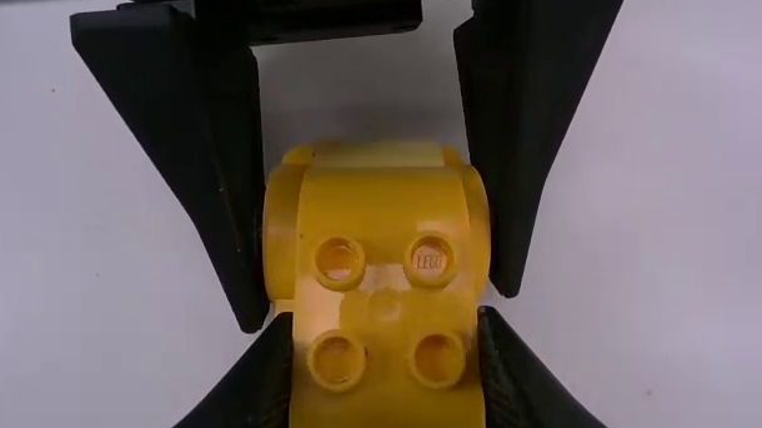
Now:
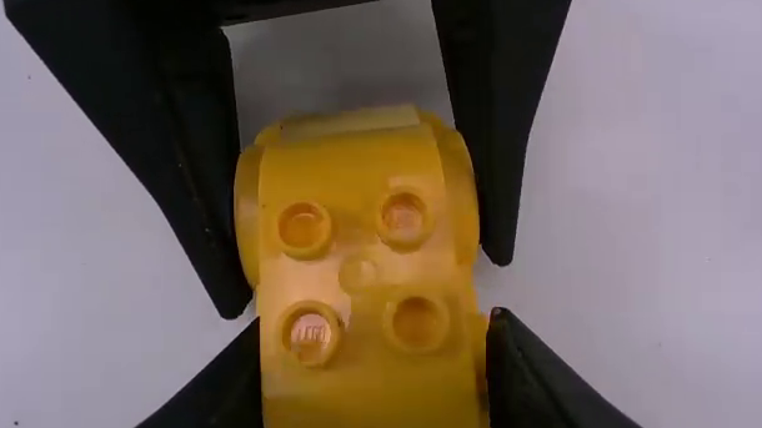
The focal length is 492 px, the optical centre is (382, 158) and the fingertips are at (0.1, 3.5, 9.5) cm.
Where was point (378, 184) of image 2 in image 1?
[408, 225]
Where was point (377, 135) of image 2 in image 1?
[406, 178]
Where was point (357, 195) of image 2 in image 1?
[389, 234]
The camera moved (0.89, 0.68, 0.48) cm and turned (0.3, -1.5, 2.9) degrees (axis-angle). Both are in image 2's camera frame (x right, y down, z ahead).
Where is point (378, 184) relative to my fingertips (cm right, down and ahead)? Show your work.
Match in image 1: (408, 225)
Lens distortion: small
Without the rotation = (408, 225) rotated by (-0.3, 1.5, -2.9) degrees = (424, 226)
Parallax in x = 424 − 378 = 46 px
Pixels from centre = 424 − 382 = 42 px
Depth = (focal length × move right − pixels from centre × move ahead) ÷ parallax = (492 × 0.89 − 42 × 0.48) ÷ 46 = (437.88 − 20.16) ÷ 46 = 417.72 ÷ 46 = 9.1 cm
Right of the camera = (x − centre x) × depth ÷ focal length = (378 − 382) × 9.1 ÷ 492 = -0.1 cm
Down from the camera = (y − centre y) × depth ÷ focal length = (184 − 158) × 9.1 ÷ 492 = 0.5 cm
Offset = (right, down, depth) − fingertips = (-0.1, 0.5, 9.1) − (0.1, 3.5, 9.5) = (-0.2, -3.0, -0.4) cm
Between the fingers? no
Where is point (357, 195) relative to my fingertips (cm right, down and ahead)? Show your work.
Match in image 1: (389, 234)
Lens distortion: small
Without the rotation = (389, 234) rotated by (-0.3, 1.5, -2.9) degrees = (406, 236)
Parallax in x = 406 − 357 = 49 px
Pixels from centre = 406 − 382 = 24 px
Depth = (focal length × move right − pixels from centre × move ahead) ÷ parallax = (492 × 0.89 − 24 × 0.48) ÷ 49 = (437.88 − 11.52) ÷ 49 = 426.36 ÷ 49 = 8.7 cm
Right of the camera = (x − centre x) × depth ÷ focal length = (357 − 382) × 8.7 ÷ 492 = -0.4 cm
Down from the camera = (y − centre y) × depth ÷ focal length = (195 − 158) × 8.7 ÷ 492 = 0.7 cm
Offset = (right, down, depth) − fingertips = (-0.4, 0.7, 8.7) − (0.1, 3.5, 9.5) = (-0.5, -2.8, -0.8) cm
Between the fingers? no
